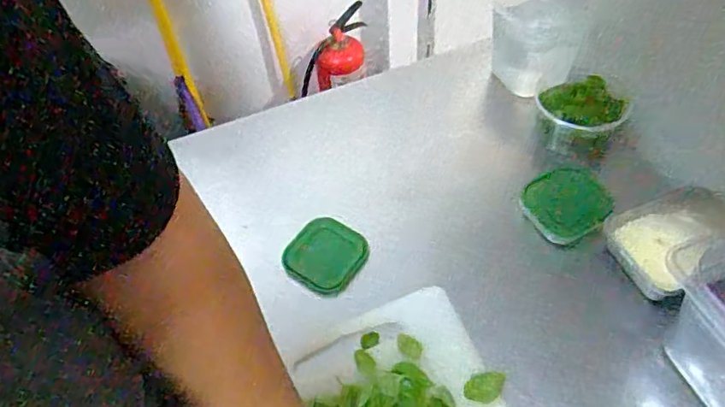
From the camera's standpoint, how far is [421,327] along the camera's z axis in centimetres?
59.7

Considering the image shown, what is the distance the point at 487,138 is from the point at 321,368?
0.444 m

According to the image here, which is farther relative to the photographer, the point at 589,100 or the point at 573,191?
the point at 589,100

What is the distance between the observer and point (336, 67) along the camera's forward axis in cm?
145.4

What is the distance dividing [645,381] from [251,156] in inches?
25.27

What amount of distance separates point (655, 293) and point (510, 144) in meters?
0.310

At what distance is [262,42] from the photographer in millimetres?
1450

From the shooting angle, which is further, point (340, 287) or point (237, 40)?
point (237, 40)

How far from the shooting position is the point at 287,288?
63.3cm

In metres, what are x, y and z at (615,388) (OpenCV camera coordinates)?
(0.256, 0.188, 0.562)

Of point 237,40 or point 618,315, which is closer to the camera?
point 618,315

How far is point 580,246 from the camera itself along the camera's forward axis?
0.619m

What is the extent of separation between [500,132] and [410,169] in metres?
0.152

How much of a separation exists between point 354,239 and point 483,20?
1.179 m

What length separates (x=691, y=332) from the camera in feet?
1.777

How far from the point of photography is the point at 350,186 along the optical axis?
0.929m

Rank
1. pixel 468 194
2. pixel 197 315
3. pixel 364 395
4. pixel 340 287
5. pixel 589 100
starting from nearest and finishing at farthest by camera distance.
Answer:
pixel 197 315
pixel 364 395
pixel 340 287
pixel 589 100
pixel 468 194

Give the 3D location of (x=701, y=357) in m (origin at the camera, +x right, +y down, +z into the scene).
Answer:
(0.326, 0.148, 0.533)

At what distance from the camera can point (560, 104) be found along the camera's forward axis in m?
0.730

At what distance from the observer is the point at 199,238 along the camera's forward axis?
35.3cm

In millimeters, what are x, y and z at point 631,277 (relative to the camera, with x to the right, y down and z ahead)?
(285, 78, 588)

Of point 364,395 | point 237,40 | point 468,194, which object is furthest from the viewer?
point 237,40

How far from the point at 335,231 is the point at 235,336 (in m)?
0.294
